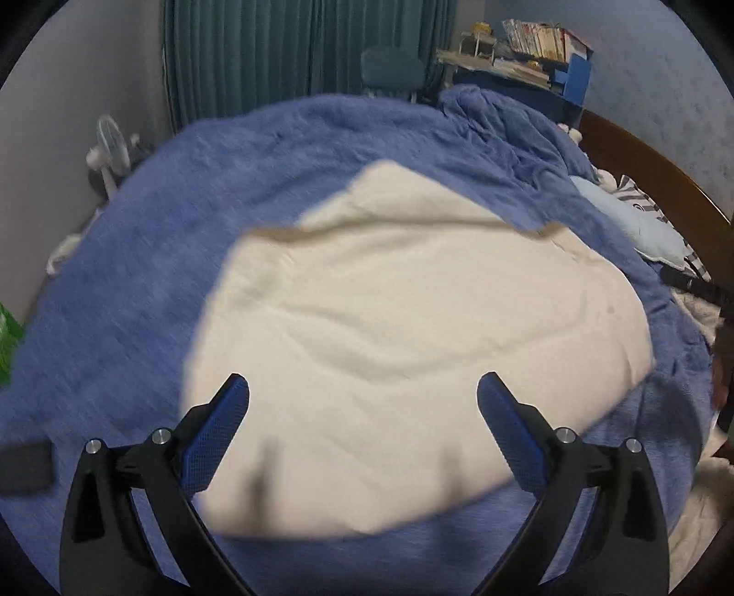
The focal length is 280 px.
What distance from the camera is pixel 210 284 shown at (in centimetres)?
32.1

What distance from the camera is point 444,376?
188 mm

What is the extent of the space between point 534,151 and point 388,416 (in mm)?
910

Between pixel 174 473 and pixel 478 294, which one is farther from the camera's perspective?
pixel 478 294

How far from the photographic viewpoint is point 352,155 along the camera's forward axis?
1.908 feet

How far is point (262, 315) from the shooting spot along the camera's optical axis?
22.2 centimetres

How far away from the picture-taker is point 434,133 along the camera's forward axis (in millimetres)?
722

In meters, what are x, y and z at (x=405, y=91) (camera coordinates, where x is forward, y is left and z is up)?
(1.186, -0.213, 1.099)

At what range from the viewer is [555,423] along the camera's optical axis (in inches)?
6.88

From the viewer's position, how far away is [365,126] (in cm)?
72.0

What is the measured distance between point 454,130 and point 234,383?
0.956 metres

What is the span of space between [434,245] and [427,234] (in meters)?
0.016

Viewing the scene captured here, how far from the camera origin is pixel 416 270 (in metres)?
0.248

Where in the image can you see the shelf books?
[542,39]

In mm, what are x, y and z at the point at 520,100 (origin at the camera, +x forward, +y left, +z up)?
(1006, -788, 1015)

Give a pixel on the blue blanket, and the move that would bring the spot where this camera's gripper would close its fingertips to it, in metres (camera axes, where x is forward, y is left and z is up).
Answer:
[192, 193], offset (0.291, 0.316, 0.230)

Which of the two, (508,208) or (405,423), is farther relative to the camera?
(508,208)

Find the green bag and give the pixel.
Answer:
[6,334]

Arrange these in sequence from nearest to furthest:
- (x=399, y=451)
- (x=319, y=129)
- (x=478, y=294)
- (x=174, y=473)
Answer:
(x=174, y=473)
(x=399, y=451)
(x=478, y=294)
(x=319, y=129)

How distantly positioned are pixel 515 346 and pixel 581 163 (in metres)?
0.959
